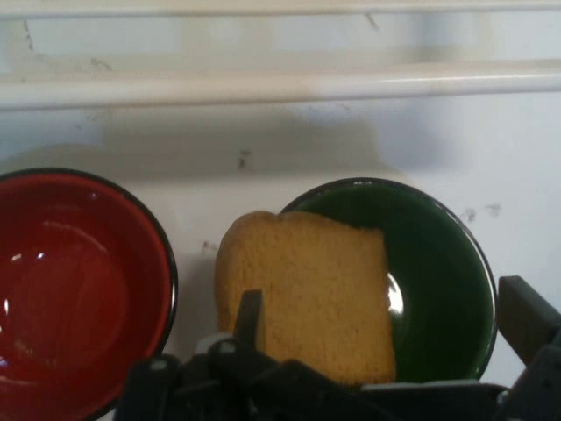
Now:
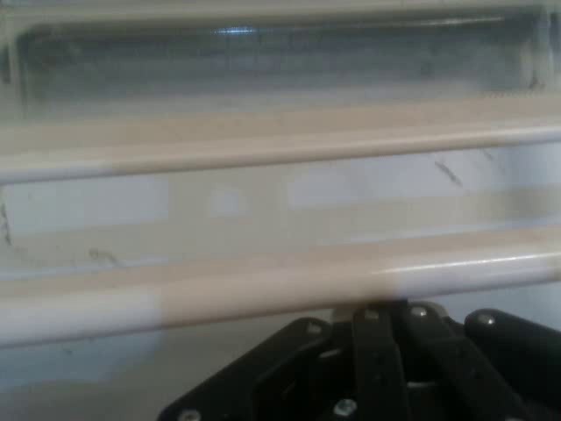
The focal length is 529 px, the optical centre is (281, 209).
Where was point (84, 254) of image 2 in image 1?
[87, 61]
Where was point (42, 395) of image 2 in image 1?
[62, 152]
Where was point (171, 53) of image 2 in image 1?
out of view
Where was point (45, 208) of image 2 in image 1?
[56, 24]
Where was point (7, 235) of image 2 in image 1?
[30, 43]
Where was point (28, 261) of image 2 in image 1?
[47, 63]
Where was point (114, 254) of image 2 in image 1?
[108, 63]
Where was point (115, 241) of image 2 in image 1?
[109, 54]
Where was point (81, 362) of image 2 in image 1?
[87, 134]
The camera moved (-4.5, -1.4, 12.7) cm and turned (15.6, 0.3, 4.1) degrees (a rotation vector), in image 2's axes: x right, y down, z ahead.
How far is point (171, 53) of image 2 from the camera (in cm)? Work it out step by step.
Match in image 1: out of view, so can't triangulate
Depth ≈ 38.6 cm
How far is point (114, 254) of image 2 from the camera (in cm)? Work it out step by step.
Match in image 1: (108, 63)
Lens distortion: small
Without the rotation = (108, 63) rotated by (-15.6, -0.3, -4.1) degrees = (106, 223)
Shift in y = 223 − 254 = -31 px
Pixels from centre = 223 − 209 = 14 px
Depth = (focal length × move down − pixels from centre × move ahead) ÷ shift = (529 × (-1.4) − 14 × 12.7) ÷ (-31) = (-740.6 − 177.8) ÷ (-31) = -918.4 ÷ (-31) = 29.6 cm
